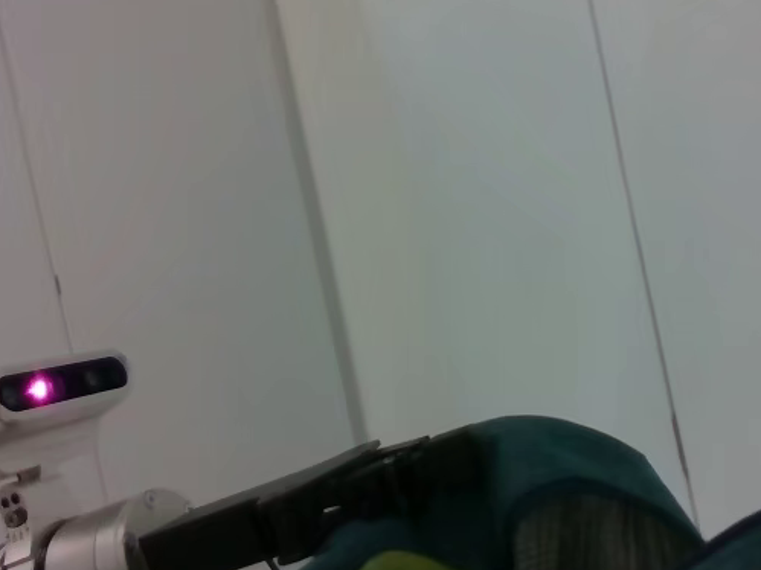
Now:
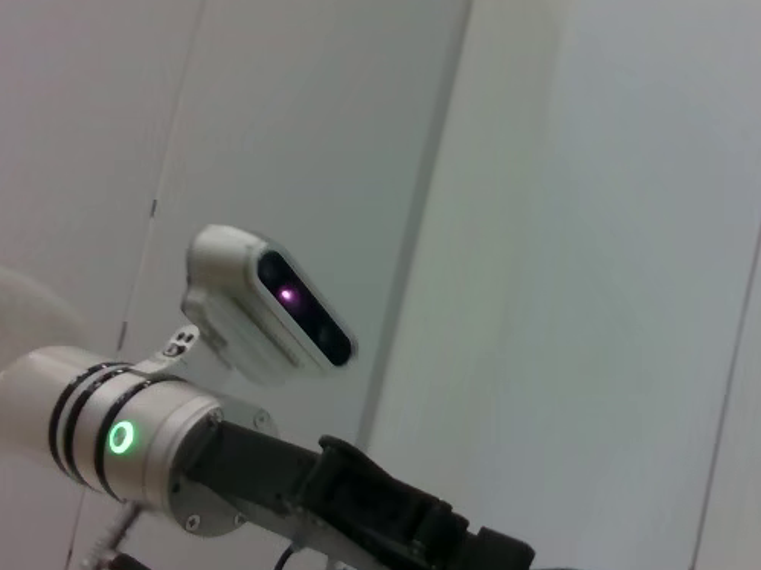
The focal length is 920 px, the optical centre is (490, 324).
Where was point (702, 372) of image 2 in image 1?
[611, 233]
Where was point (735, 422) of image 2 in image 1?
[658, 268]
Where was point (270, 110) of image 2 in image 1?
[128, 143]
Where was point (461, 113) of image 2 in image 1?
[308, 68]
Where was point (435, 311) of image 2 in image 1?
[367, 269]
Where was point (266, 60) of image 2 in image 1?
[100, 97]
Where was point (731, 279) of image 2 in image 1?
[601, 134]
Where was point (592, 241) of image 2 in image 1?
[470, 147]
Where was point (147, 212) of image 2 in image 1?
[59, 291]
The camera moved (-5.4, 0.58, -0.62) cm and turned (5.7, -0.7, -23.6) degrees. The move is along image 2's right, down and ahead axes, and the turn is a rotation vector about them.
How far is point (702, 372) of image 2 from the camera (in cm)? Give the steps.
In image 1: (611, 233)
Lens distortion: small
Without the rotation = (611, 233) rotated by (-5.7, 0.7, 23.6) degrees = (630, 380)
Disparity in x = 630 - 702 = -72 px
Pixels from centre = 630 - 490 = 140 px
Depth = (focal length * move right - pixels from centre * move ahead) / disparity = (920 * (-5.4) - 140 * (-0.62)) / (-72) = (-4968 - (-86.8)) / (-72) = -4881.2 / (-72) = 67.8 cm
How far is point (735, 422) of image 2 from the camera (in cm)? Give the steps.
In image 1: (658, 268)
Lens distortion: small
Without the rotation = (658, 268) rotated by (-5.7, 0.7, 23.6) degrees = (660, 432)
Disparity in x = 660 - 735 = -75 px
Pixels from centre = 660 - 490 = 170 px
Depth = (focal length * move right - pixels from centre * move ahead) / disparity = (920 * (-5.4) - 170 * (-0.62)) / (-75) = (-4968 - (-105.4)) / (-75) = -4862.6 / (-75) = 64.8 cm
